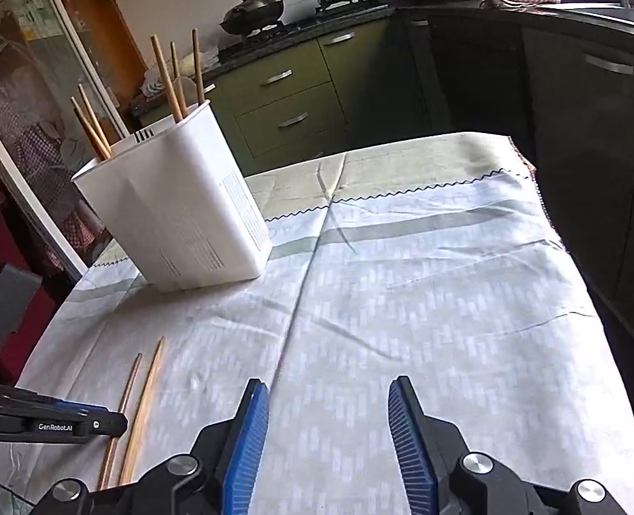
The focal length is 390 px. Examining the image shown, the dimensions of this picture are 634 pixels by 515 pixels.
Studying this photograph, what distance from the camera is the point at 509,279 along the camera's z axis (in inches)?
9.95

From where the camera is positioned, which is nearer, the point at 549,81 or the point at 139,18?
the point at 549,81

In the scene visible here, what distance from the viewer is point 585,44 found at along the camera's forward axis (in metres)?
0.584

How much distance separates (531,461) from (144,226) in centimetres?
34.2

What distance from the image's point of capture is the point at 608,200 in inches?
28.97

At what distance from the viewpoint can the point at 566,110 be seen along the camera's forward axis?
0.767 metres

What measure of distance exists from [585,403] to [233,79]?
68.40 inches

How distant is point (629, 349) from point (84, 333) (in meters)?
1.164

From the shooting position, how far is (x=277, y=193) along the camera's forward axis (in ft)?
1.571

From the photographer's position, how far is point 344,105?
173.7 centimetres

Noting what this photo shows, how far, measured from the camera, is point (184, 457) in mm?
76

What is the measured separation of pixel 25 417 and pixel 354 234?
297mm

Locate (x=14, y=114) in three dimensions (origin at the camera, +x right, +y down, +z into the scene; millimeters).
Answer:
(-823, -419, 787)

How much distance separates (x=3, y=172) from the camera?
702 mm

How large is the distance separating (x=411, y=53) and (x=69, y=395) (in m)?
1.809

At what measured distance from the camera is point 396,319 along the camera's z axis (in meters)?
0.263

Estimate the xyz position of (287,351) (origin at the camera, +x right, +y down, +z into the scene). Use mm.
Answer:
(-21, 67, 273)

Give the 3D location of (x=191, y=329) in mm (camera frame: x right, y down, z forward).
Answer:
(-112, 62, 333)

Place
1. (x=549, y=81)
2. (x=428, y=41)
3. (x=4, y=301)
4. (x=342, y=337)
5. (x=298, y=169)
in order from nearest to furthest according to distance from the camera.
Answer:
(x=4, y=301) → (x=342, y=337) → (x=298, y=169) → (x=549, y=81) → (x=428, y=41)

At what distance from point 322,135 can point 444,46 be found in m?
0.744

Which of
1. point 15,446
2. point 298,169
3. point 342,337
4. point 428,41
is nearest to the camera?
point 342,337

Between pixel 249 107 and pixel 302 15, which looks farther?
pixel 302 15
